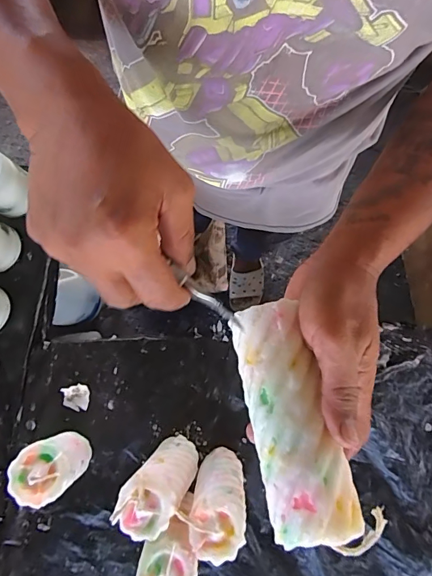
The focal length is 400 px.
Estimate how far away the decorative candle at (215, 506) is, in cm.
42.3
